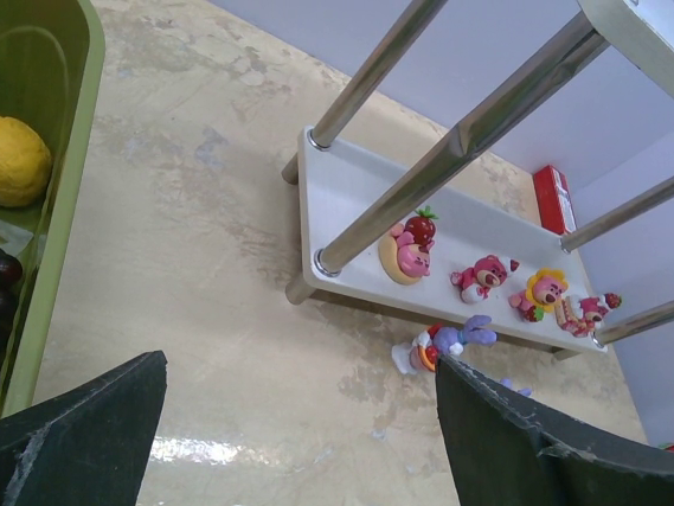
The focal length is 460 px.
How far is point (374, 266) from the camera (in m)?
0.47
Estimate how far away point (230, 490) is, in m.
0.36
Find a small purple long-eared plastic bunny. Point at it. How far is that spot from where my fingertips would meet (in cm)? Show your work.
Where the fingertips would meet: pixel (298, 364), depth ≈ 14.8 cm
Small purple long-eared plastic bunny: pixel (449, 340), depth ≈ 46.9 cm
Ahead = object depth - fingertip depth = 46.9 - 14.8 = 32.1 cm
Right of the fingertips ≈ 13.6 cm
Down from the fingertips ≈ 2.9 cm
Straight-line distance = √(ahead² + right² + down²) = √(32.1² + 13.6² + 2.9²) = 35.0 cm
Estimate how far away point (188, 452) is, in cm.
35.7
